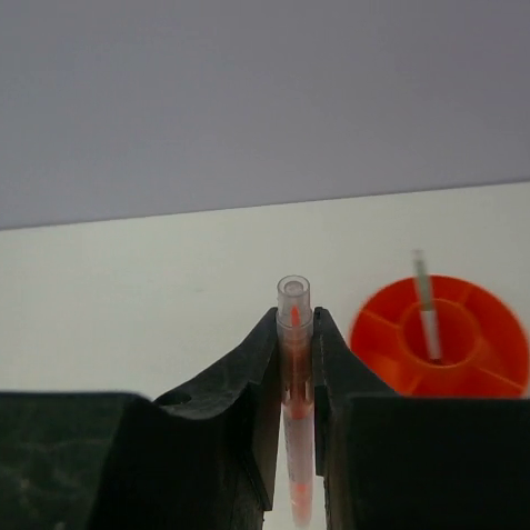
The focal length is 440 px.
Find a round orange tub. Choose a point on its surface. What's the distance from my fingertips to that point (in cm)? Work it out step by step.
Where the fingertips would meet: at (298, 319), depth ≈ 14.9 cm
Round orange tub: at (469, 361), depth ≈ 32.9 cm
Ahead = object depth - fingertip depth = 32.9 - 14.9 = 18.0 cm
Right of the fingertips ≈ 12.2 cm
Down from the fingertips ≈ 5.5 cm
Distance = sqrt(ahead^2 + right^2 + down^2) = sqrt(18.0^2 + 12.2^2 + 5.5^2) = 22.4 cm
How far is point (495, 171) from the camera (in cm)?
58.4
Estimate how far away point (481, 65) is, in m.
0.472
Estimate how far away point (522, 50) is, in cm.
45.8
